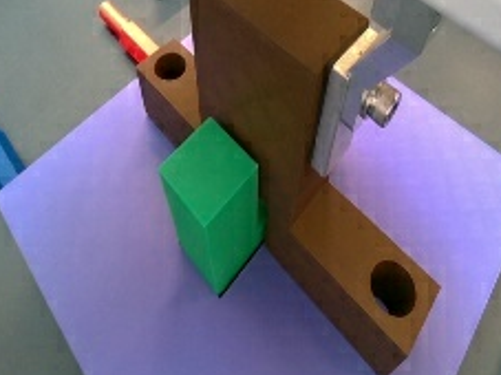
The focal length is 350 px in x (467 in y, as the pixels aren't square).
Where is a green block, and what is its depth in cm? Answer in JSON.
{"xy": [212, 201], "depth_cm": 13.7}
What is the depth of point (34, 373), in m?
0.209
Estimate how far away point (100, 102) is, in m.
0.311
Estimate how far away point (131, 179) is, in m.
0.207
